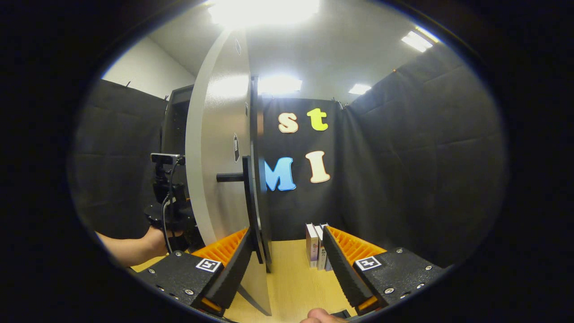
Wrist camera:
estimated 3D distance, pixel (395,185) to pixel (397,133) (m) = 0.42
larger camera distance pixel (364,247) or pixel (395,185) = pixel (395,185)
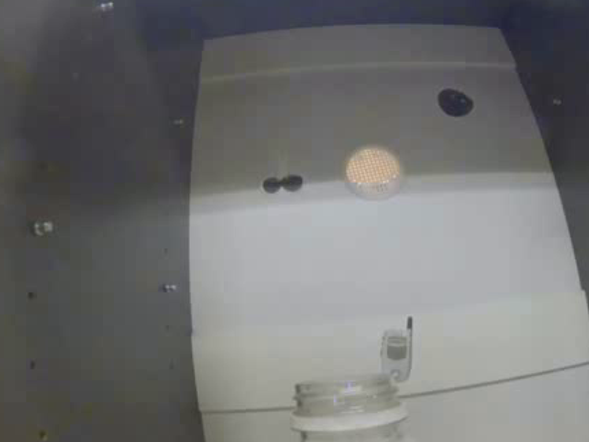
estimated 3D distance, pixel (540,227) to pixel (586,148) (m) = 0.10
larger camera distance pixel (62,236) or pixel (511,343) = pixel (511,343)
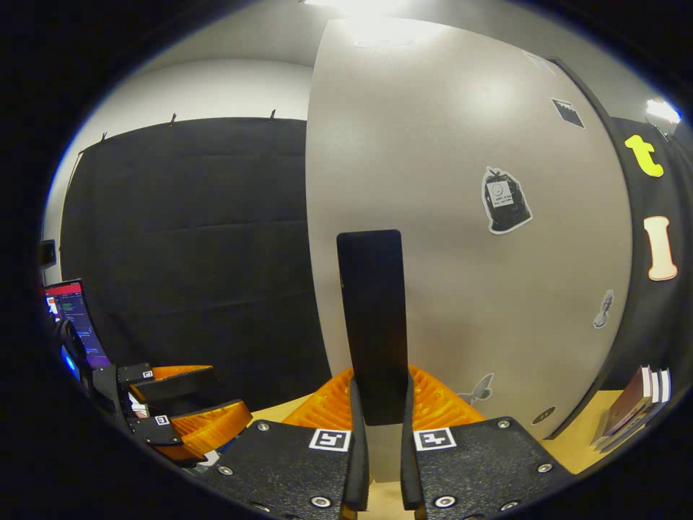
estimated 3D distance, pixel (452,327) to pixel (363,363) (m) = 0.06
